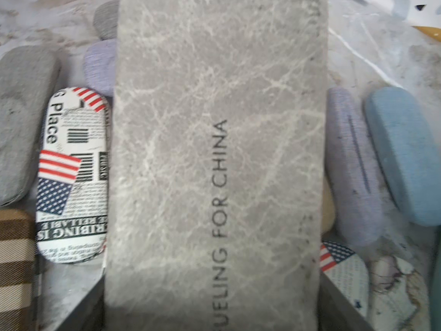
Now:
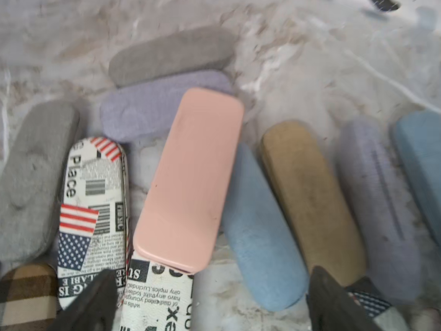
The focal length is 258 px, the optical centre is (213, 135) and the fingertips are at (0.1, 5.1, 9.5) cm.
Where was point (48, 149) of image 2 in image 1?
[26, 94]
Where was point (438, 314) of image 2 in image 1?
[393, 260]
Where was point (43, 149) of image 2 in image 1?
[21, 94]
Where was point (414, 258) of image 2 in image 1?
[378, 209]
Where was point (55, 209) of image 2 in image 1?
[33, 156]
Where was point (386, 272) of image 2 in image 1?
[353, 221]
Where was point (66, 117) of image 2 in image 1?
[46, 63]
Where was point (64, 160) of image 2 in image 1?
[45, 107]
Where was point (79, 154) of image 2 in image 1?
[61, 102]
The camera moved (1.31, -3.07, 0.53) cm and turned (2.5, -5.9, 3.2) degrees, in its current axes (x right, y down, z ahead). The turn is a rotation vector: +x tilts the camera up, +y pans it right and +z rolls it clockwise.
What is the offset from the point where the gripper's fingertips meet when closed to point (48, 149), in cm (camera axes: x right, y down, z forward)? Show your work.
In image 1: (26, 94)
Lens distortion: small, but non-square pixels can throw off triangulation
Depth: about 27.3 cm
Right of the camera = (x - centre x) * depth / focal length = (48 - 213) * 27.3 / 258 = -17.5 cm
Down from the camera = (y - centre y) * depth / focal length = (149 - 135) * 27.3 / 258 = 1.5 cm
Offset = (right, down, depth) - fingertips = (-17.5, 1.5, 27.3) - (0.1, 5.1, 9.5) = (-17.6, -3.6, 17.8) cm
Between the fingers? no
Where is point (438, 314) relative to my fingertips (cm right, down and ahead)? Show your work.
In image 1: (393, 260)
Lens distortion: small
With the camera's turn undone = (393, 260) rotated by (-2.5, 5.9, -3.2) degrees = (449, 274)
Parallax in y = 274 - 314 = -40 px
Pixels from centre = 274 - 135 = 139 px
Depth = (focal length * move down - pixels from centre * move ahead) / parallax = (258 * (-3.07) - 139 * 0.53) / (-40) = (-792.06 - 73.67) / (-40) = -865.73 / (-40) = 21.6 cm
Right of the camera: about 18.9 cm
Down from the camera: about 14.0 cm
Offset = (right, down, depth) - fingertips = (18.9, 14.0, 21.6) - (0.1, 5.1, 9.5) = (18.8, 8.9, 12.1) cm
Between the fingers? no
